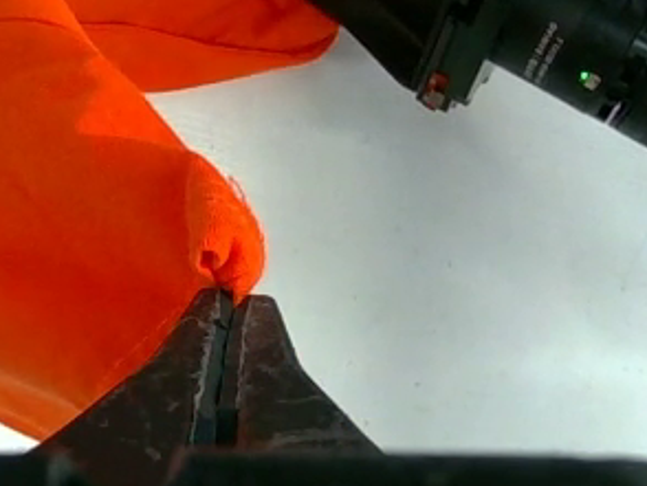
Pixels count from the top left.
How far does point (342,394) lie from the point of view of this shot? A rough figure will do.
46 cm
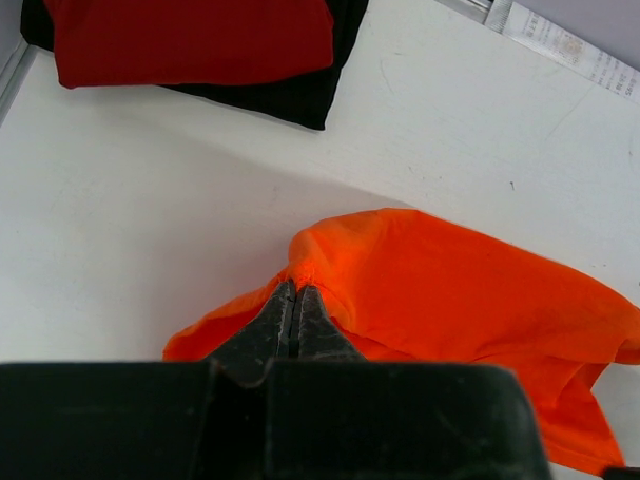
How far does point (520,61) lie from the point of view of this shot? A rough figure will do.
50 cm
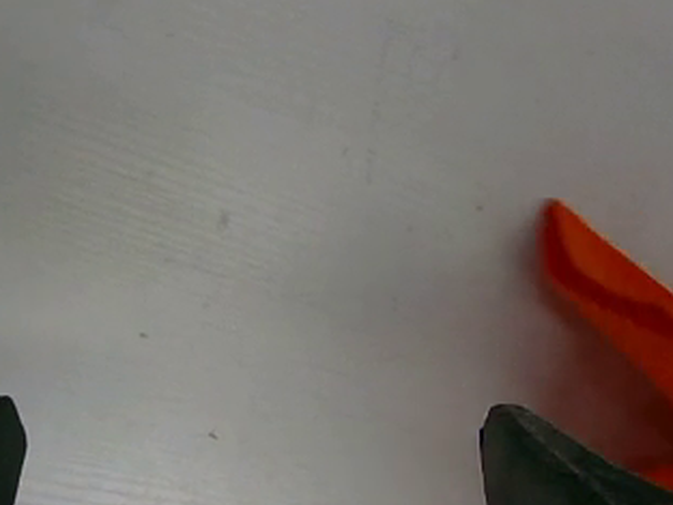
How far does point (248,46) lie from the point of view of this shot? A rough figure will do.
32 cm
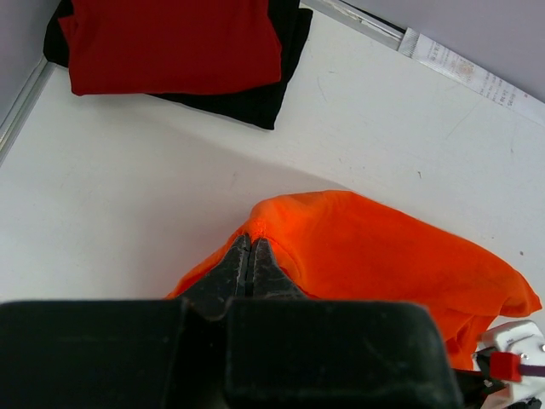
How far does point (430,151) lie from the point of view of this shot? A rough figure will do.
50 cm
